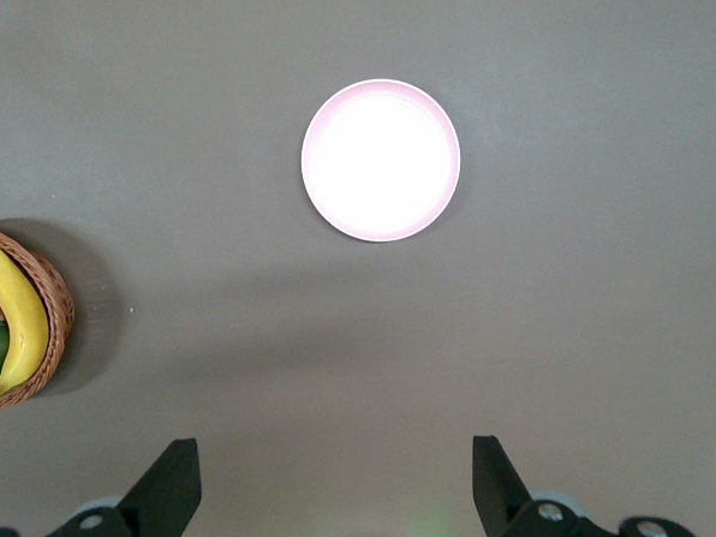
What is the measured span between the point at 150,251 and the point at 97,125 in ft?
0.57

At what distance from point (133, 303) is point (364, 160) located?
370 millimetres

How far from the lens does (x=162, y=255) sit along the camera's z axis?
2.066 feet

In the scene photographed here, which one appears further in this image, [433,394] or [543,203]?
[433,394]

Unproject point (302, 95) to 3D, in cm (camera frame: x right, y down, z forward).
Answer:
(-7.0, -21.8, 58.8)

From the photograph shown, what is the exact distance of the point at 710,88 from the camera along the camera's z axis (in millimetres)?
567

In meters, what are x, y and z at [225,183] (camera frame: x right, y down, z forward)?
(-0.173, -0.111, 0.610)

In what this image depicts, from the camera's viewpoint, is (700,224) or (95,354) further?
(95,354)

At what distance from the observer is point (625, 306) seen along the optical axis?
2.019 ft

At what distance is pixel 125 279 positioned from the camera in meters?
0.64

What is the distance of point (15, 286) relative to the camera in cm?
56.6

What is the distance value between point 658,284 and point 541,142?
0.25 metres

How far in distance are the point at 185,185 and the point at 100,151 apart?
0.389 ft

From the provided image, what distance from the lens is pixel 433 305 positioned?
62.6 cm

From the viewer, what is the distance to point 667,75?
567 millimetres

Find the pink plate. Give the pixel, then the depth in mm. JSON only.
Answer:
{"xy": [381, 159], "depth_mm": 586}

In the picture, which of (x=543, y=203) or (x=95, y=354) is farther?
(x=95, y=354)

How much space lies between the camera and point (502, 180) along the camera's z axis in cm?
59.5
